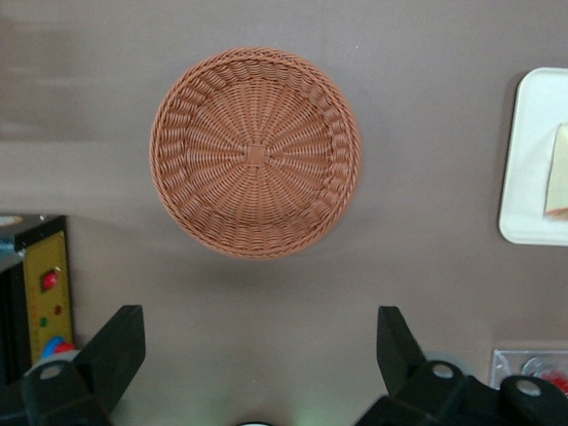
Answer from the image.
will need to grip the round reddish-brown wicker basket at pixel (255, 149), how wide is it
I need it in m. I'd put it at 0.289m.
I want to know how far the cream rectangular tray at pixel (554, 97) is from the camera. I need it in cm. Close to 58.7cm.
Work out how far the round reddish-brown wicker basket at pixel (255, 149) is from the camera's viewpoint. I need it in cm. The camera is 59.0cm from the round reddish-brown wicker basket at pixel (255, 149).
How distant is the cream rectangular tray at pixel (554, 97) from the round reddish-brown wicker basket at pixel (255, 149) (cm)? Roughly 45.0cm in a straight line.
